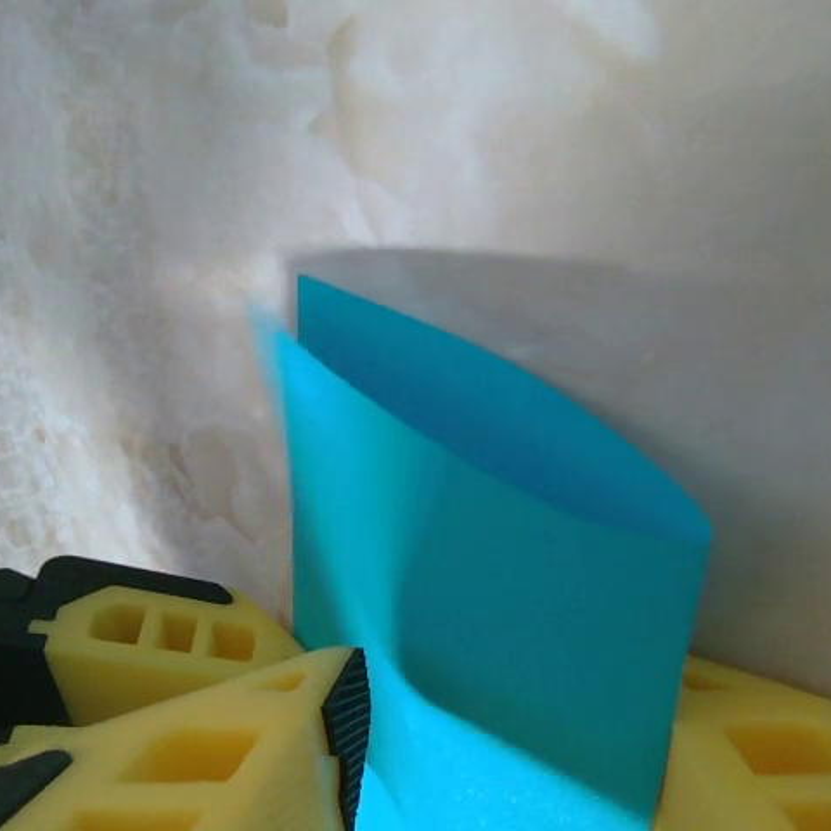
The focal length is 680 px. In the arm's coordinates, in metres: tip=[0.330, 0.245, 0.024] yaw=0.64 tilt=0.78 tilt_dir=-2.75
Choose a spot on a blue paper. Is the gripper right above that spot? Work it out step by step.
Blue paper: pixel (509, 558)
Going straight down, the gripper lands at: (493, 680)
Error right in the picture ≈ 0.005 m
Error up in the picture ≈ 0.021 m
Picture right, in the arm's axes = (cos(yaw), sin(yaw)) = (cos(0.64), sin(0.64)) = (0.802, 0.597)
Picture up, in the arm's axes = (-sin(yaw), cos(yaw)) = (-0.597, 0.802)
Move = error right · picture right + error up · picture up = 0.005 · (0.802, 0.597) + 0.021 · (-0.597, 0.802) = (-0.009, 0.020) m
Target = tip + move = (0.330, 0.245) + (-0.009, 0.020) = (0.321, 0.265) m
Distance to move = √((-0.009)² + 0.020²) = 0.022 m
Lined up (within 0.02 m)? 0.022 ≥ 0.02, so no
